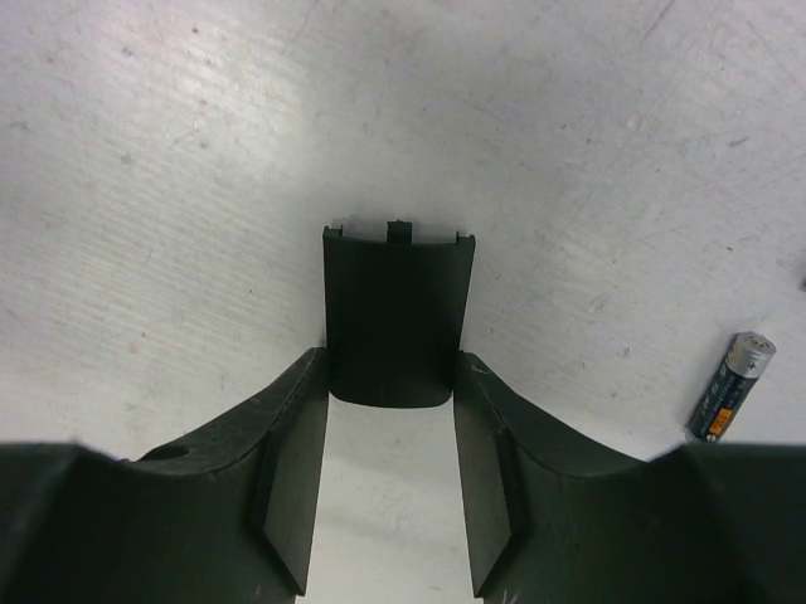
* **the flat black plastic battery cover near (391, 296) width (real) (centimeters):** 4
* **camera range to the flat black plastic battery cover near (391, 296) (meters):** 0.13
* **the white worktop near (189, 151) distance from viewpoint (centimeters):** 12
